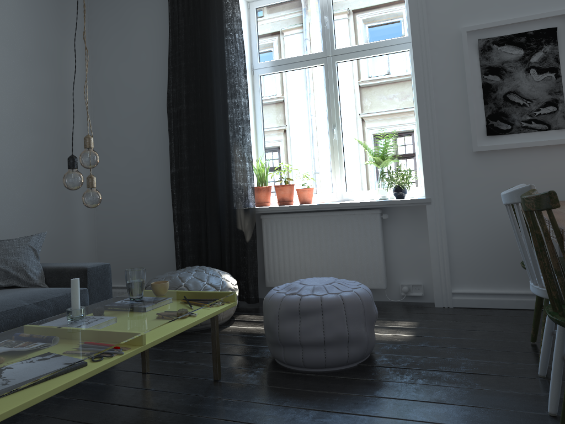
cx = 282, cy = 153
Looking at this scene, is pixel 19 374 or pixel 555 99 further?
pixel 19 374

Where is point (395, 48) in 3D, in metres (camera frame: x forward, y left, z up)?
(4.15, -0.97, 0.90)

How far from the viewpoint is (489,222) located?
3.36 meters

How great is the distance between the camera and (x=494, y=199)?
3.35 metres

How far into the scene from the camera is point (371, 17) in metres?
4.25

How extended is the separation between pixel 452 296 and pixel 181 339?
1.88 meters

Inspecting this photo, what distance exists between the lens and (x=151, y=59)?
4.56 meters

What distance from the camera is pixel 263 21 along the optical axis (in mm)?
4666

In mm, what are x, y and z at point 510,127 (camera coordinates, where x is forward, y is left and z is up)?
(3336, -1563, 184)

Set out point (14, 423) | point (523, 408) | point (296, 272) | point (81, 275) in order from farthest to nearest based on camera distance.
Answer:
point (296, 272)
point (81, 275)
point (14, 423)
point (523, 408)

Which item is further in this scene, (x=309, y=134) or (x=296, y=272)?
(x=309, y=134)

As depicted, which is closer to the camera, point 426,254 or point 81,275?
point 81,275

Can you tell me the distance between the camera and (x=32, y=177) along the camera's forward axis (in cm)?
412

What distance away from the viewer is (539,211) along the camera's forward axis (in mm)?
1445

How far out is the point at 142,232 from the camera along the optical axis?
4.50 meters

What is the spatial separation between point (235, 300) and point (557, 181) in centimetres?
227

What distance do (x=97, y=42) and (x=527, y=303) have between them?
4361 mm

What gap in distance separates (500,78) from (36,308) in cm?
326

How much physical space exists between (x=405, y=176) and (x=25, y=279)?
9.00ft

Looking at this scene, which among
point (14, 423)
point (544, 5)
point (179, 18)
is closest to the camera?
point (14, 423)

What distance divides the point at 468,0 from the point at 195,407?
311 centimetres

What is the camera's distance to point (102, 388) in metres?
2.31

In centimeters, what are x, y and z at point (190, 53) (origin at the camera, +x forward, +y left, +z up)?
(423, 80, 87)
